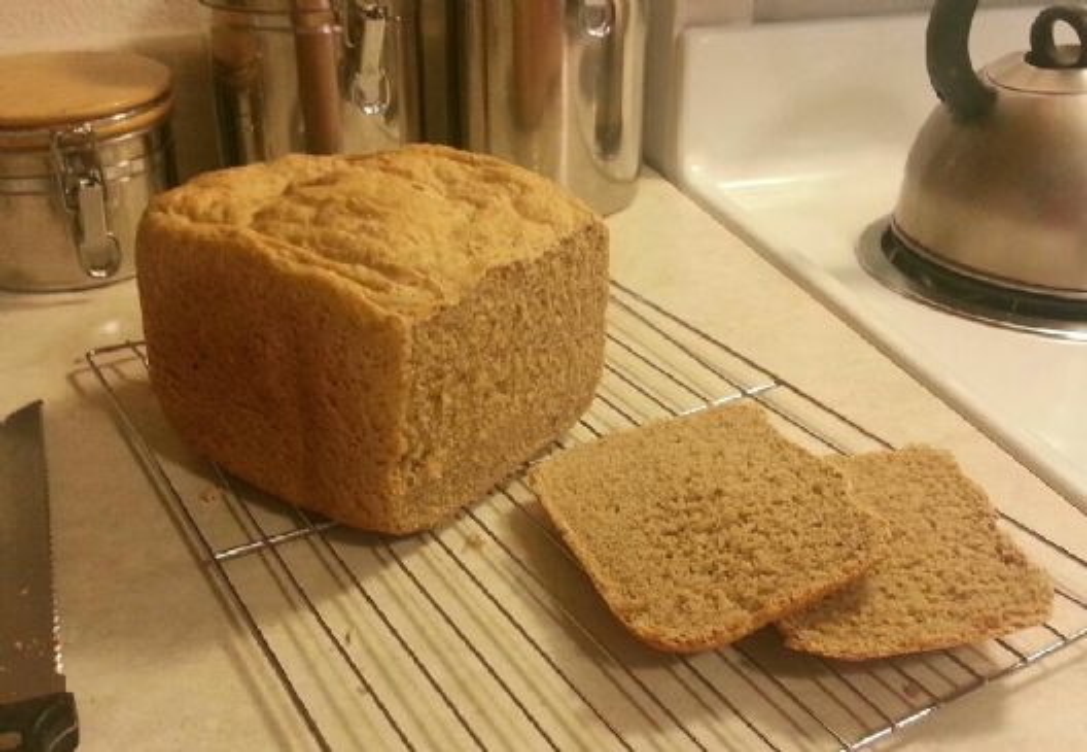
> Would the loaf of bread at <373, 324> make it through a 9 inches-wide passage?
Yes.
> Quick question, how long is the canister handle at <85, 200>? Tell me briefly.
2.8 inches, roughly.
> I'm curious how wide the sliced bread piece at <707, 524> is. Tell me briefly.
It measures about 5.1 inches.
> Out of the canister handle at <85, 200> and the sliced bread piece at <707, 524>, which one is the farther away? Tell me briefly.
The farther one is the canister handle.
